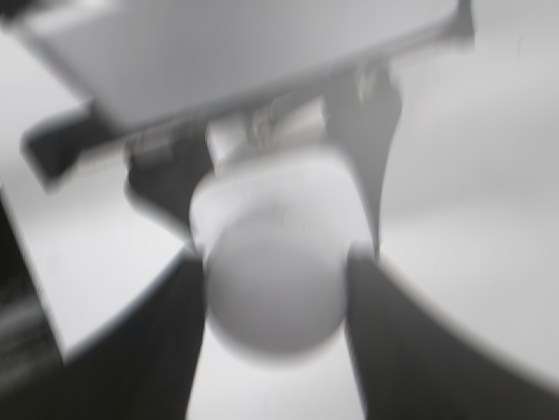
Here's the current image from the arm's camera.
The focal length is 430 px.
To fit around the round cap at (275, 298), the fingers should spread thirty-seven millimetres.
